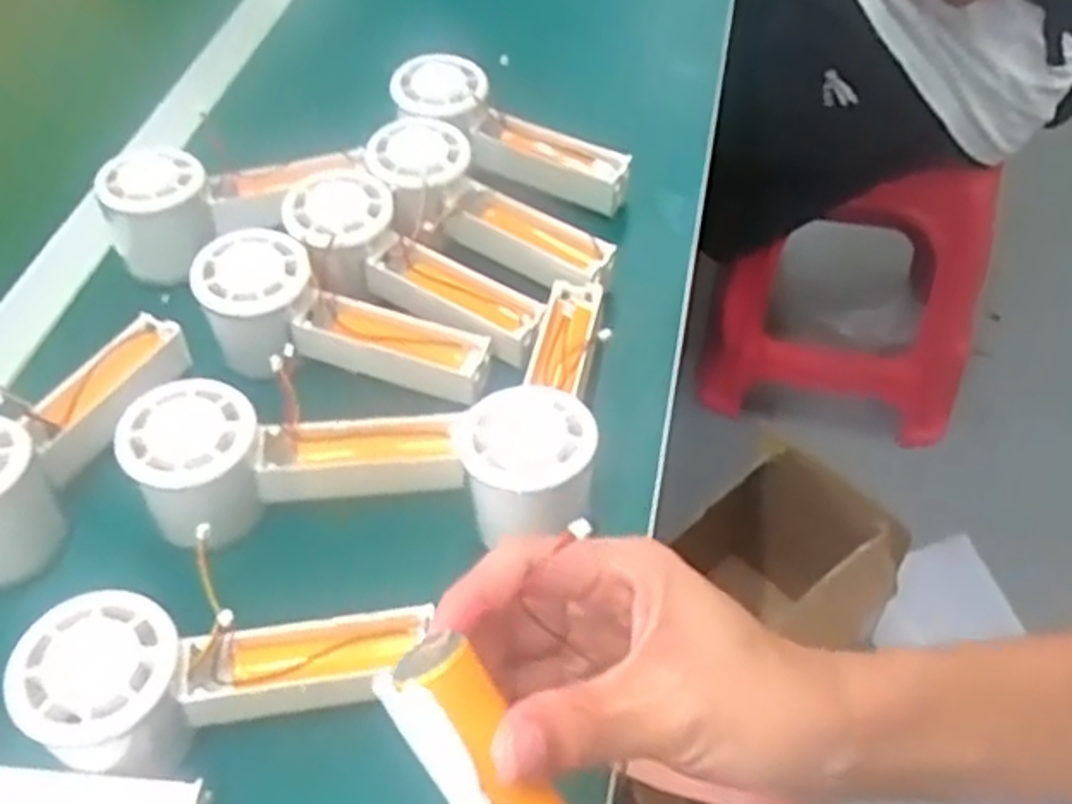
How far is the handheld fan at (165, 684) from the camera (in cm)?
37.1
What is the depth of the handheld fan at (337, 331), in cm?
49.9
